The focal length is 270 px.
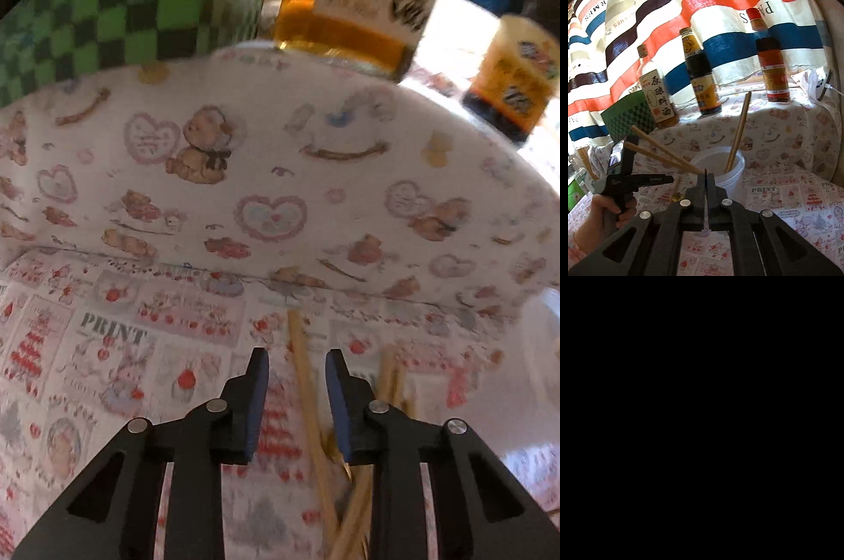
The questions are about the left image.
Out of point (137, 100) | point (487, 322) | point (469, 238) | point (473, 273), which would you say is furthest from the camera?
point (487, 322)

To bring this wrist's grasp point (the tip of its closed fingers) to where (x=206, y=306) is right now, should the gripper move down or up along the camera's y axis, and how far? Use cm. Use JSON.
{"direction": "up", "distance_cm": 2.1}

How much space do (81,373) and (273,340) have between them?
0.129 m

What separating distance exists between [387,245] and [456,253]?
0.054m

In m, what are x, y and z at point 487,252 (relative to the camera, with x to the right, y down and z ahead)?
(0.146, -0.021, 0.143)

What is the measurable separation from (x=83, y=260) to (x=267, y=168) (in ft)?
0.553

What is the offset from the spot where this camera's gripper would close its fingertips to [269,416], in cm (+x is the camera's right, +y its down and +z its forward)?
(-1.3, 3.7, 0.5)

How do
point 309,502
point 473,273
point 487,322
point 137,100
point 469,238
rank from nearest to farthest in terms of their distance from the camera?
1. point 137,100
2. point 309,502
3. point 469,238
4. point 473,273
5. point 487,322

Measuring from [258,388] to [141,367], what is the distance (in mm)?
92

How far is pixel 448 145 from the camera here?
0.095 meters

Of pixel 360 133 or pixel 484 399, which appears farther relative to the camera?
pixel 484 399

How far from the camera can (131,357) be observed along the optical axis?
0.139 meters

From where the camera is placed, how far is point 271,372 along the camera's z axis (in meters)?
0.151

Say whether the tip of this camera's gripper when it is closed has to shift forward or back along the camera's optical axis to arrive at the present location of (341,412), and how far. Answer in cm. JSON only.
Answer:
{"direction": "back", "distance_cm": 5.2}

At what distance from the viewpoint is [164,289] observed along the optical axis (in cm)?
17.2

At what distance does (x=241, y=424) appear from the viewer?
0.066m

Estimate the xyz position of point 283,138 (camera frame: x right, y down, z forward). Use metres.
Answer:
(0.001, -0.061, 0.102)

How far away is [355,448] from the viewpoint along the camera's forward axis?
2.38 inches

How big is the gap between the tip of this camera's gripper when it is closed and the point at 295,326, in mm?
43

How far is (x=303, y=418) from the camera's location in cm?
13.6

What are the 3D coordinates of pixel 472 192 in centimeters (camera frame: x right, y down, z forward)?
(10.4, -4.9, 11.1)

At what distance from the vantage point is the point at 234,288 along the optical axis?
18.3 cm

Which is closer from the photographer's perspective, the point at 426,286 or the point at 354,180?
the point at 354,180

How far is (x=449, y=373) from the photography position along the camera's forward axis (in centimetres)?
16.6

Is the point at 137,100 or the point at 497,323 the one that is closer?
the point at 137,100

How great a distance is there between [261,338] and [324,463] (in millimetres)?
85

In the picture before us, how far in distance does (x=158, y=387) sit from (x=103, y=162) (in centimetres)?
12.6
